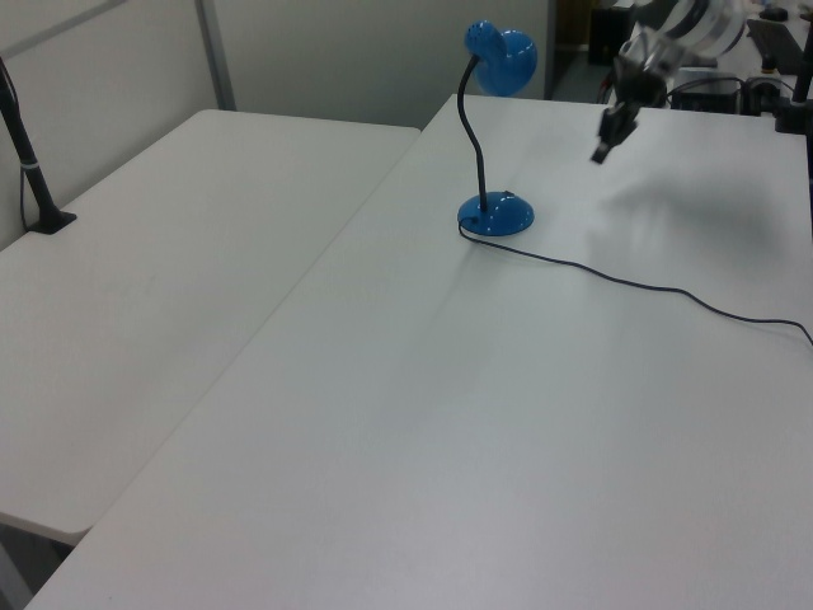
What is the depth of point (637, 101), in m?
1.339
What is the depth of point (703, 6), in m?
1.168
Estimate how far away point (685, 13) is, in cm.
116.6
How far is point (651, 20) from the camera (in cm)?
118.7
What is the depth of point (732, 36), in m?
1.199
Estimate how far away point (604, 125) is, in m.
1.348
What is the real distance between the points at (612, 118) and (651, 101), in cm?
7.6
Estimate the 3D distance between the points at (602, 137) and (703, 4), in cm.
27.6
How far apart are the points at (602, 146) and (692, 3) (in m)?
0.296
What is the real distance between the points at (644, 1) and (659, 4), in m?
0.028
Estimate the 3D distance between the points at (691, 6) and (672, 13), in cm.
2.8
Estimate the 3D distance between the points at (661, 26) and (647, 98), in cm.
15.6
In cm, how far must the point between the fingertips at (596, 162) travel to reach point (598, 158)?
1.9
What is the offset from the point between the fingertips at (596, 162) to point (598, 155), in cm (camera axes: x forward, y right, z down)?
-1.9, 0.0, -0.8
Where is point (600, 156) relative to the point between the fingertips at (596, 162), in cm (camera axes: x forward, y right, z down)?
-2.0, 0.2, -0.5
